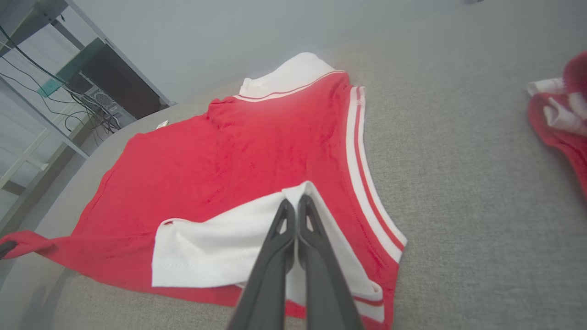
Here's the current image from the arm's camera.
- the point at (204, 140) or the point at (417, 128) in front: the point at (417, 128)
- the point at (49, 188) depth estimate: 147.4 centimetres
- depth of the point at (208, 75): 75.9 centimetres
- range the point at (204, 140) to the point at (110, 311): 23.0 centimetres
- depth reading for the point at (367, 113): 21.5 centimetres
- viewer distance to the point at (110, 311): 23.1 centimetres
